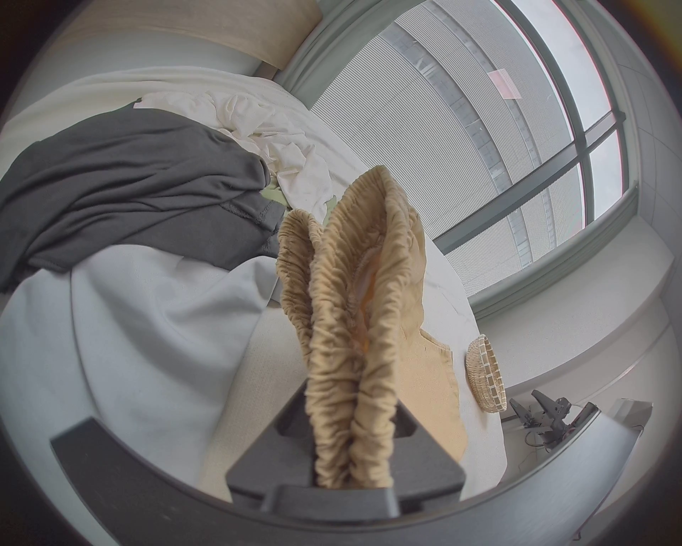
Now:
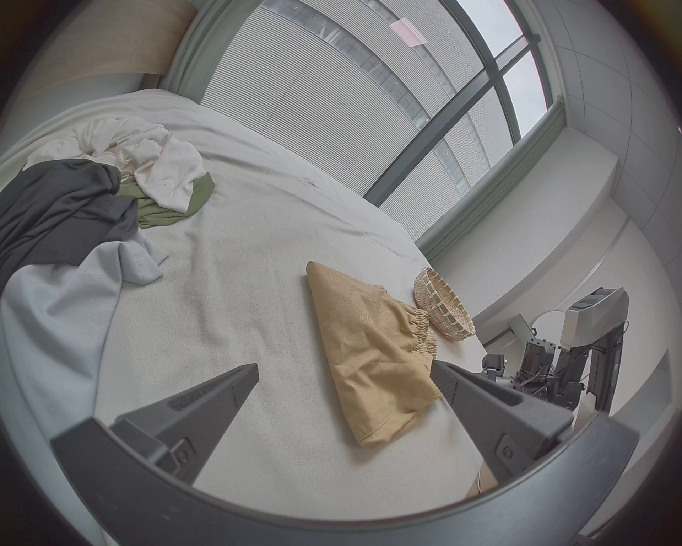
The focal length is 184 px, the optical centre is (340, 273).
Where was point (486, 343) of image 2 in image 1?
[500, 420]
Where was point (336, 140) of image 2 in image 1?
[422, 182]
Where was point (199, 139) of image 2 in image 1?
[317, 152]
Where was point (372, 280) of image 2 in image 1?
[440, 337]
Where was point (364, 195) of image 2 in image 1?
[434, 240]
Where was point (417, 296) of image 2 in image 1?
[468, 361]
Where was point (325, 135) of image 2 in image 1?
[414, 175]
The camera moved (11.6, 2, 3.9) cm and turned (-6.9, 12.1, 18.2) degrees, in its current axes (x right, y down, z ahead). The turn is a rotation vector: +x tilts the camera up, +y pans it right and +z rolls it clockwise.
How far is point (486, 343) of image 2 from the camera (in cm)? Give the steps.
In image 1: (500, 420)
Lens distortion: too large to triangulate
Depth ≈ 184.4 cm
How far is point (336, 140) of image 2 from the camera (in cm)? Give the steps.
In image 1: (422, 182)
Lens distortion: too large to triangulate
Depth ≈ 105.7 cm
